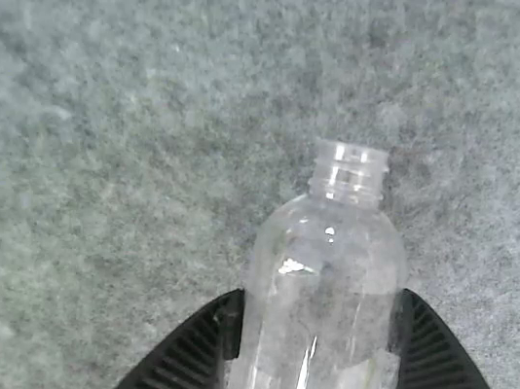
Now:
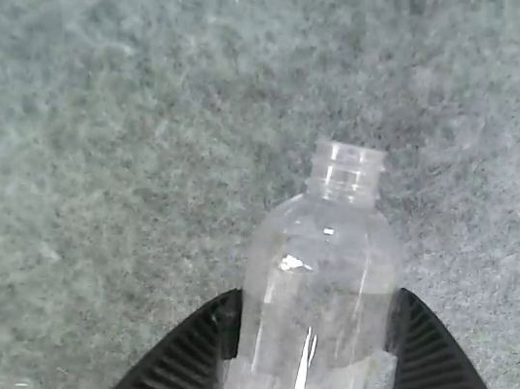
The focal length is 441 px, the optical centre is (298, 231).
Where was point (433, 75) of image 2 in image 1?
[402, 110]
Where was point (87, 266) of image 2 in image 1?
[43, 339]
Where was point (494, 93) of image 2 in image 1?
[472, 124]
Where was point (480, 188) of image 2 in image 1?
[464, 225]
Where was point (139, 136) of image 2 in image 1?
[85, 201]
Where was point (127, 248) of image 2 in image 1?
[84, 317]
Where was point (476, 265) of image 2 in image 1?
[466, 307]
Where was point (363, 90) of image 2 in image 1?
[325, 133]
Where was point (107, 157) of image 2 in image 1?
[54, 225]
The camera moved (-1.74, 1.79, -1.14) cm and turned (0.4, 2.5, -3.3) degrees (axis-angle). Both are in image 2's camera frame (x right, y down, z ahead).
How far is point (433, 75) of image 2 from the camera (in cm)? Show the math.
Match in image 1: (402, 110)
Lens distortion: small
Corrected for the turn = (402, 110) rotated by (-0.4, -2.5, 3.3) degrees = (388, 120)
Disparity in x = 388 − 433 = -45 px
Pixels from centre = 388 − 298 = 90 px
Depth = (focal length × move right − pixels from centre × move ahead) / disparity = (441 × (-1.74) − 90 × (-1.14)) / (-45) = (-767.34 − (-102.6)) / (-45) = -664.74 / (-45) = 14.8 cm
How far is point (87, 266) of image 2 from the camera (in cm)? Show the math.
Match in image 1: (43, 339)
Lens distortion: small
Corrected for the turn = (43, 339) rotated by (-0.4, -2.5, 3.3) degrees = (10, 329)
Disparity in x = 10 − 87 = -77 px
Pixels from centre = 10 − 298 = -288 px
Depth = (focal length × move right − pixels from centre × move ahead) / disparity = (441 × (-1.74) − (-288) × (-1.14)) / (-77) = (-767.34 − 328.32) / (-77) = -1095.66 / (-77) = 14.2 cm
